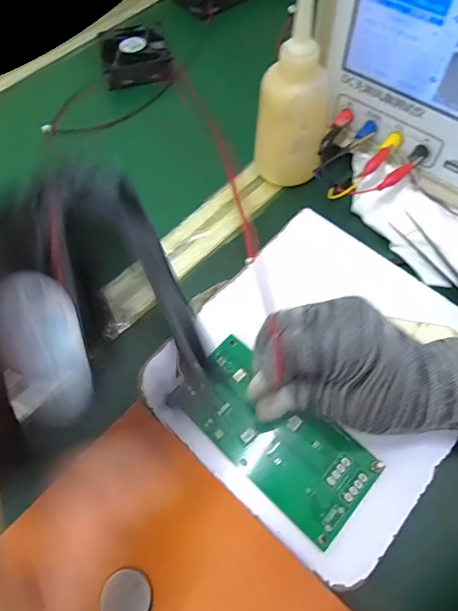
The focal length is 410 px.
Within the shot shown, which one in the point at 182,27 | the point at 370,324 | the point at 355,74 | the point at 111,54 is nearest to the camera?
the point at 370,324

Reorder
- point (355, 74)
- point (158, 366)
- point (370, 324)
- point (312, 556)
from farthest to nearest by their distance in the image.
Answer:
point (355, 74) → point (158, 366) → point (312, 556) → point (370, 324)

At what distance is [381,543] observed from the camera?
246mm

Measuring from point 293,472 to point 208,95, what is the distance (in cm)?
47.7

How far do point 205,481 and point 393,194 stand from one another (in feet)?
0.92

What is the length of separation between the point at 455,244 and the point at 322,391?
0.20m

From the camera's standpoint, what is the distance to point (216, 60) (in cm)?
53.7

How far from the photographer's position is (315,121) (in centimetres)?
35.1

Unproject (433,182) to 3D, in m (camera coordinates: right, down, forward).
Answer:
(0.179, -0.108, 0.361)

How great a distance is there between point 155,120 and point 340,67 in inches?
8.39

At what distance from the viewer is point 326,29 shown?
1.094 feet

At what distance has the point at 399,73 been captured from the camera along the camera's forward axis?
0.32 m

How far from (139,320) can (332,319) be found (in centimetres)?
17.2

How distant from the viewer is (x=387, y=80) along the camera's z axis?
333 millimetres

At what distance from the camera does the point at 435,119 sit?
32.7cm

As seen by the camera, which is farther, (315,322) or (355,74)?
(355,74)

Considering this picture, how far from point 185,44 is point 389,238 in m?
0.38

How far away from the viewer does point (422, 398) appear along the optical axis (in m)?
0.22

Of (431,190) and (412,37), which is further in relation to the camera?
(431,190)

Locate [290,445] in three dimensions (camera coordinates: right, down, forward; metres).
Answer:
(0.040, 0.092, 0.268)

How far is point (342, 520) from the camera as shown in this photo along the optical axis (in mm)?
250

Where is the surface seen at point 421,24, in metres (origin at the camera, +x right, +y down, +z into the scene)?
(0.136, -0.197, 0.290)

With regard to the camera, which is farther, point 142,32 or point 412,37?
point 142,32
